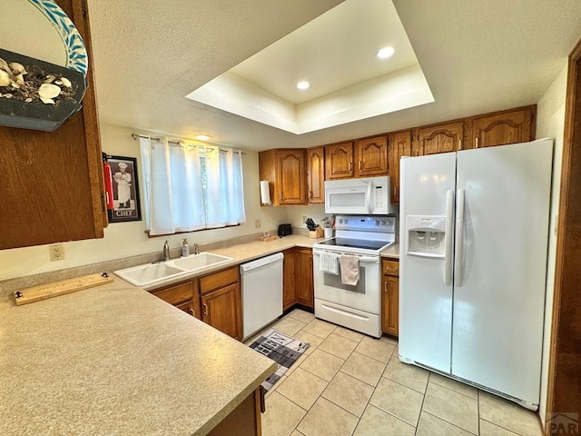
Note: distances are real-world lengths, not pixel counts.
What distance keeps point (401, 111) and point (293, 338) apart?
234 centimetres

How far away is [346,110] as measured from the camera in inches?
84.0

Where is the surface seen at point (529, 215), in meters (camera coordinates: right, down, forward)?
(1.51, -0.01, 1.49)

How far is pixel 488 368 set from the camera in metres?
1.67

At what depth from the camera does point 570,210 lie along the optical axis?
120 cm

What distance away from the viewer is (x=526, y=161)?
1475 millimetres

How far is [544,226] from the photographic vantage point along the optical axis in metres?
1.45

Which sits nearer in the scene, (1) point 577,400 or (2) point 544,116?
(1) point 577,400

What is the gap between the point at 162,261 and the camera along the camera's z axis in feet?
7.49

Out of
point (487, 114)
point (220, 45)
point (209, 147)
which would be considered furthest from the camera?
point (209, 147)

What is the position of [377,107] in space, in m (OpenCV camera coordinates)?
(0.72, -0.92, 1.96)

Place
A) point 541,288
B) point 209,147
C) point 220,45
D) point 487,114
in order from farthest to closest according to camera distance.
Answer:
point 209,147, point 487,114, point 541,288, point 220,45

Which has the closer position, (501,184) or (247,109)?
(501,184)

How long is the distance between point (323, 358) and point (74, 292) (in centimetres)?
195

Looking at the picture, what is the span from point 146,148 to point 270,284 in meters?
1.81

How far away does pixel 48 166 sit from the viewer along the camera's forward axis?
1.99 ft

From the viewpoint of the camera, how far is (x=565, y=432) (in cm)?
128

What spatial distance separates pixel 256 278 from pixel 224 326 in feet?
1.71

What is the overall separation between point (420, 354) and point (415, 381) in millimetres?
208

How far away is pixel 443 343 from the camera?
5.98ft

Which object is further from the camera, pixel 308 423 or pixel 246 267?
pixel 246 267

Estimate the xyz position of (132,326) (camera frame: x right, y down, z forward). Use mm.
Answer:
(-696, 479, 1039)

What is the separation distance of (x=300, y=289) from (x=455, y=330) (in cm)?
167
